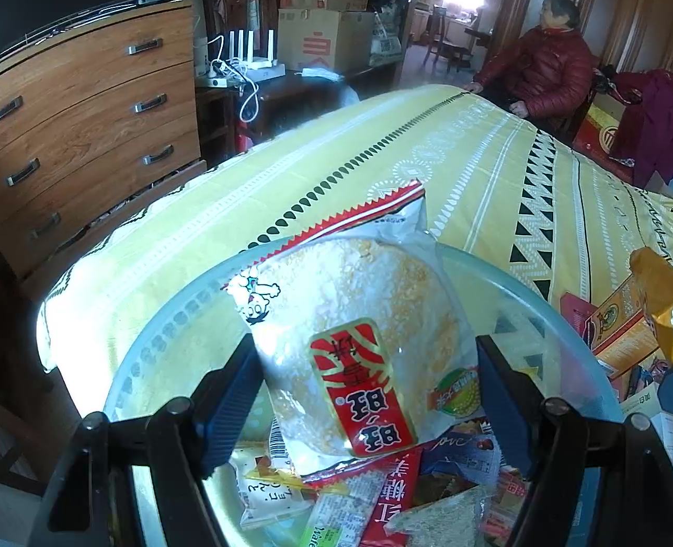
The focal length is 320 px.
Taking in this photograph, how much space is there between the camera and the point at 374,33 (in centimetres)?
138.1

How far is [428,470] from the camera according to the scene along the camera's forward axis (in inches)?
8.07

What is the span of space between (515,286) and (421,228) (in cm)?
18.0

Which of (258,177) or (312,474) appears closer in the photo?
(312,474)

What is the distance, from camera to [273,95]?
1.029 m

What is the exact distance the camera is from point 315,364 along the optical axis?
0.097 metres

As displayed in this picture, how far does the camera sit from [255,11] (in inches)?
41.66

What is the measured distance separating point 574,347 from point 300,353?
230 millimetres

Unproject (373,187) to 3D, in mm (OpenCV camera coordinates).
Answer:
(56, -134, 489)

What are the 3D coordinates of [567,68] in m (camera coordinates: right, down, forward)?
(0.935, -0.842, 0.855)

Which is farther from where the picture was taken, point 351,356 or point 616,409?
point 616,409

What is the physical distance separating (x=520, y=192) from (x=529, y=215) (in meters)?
0.080

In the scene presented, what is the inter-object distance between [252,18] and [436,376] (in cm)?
159.3

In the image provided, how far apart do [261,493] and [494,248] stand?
0.438 metres

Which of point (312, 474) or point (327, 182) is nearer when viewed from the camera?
point (312, 474)

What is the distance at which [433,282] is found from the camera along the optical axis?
0.324 ft

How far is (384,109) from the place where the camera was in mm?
709

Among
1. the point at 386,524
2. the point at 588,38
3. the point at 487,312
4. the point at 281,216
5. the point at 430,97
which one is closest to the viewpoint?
the point at 386,524

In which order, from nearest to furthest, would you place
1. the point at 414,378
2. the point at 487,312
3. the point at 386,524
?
1. the point at 414,378
2. the point at 386,524
3. the point at 487,312

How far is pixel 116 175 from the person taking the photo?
73.8 cm

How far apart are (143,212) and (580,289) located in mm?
678

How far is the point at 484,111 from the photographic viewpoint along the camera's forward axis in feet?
2.908

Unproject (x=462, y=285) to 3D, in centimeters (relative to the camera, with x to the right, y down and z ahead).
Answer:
(10.7, 1.1, 25.8)
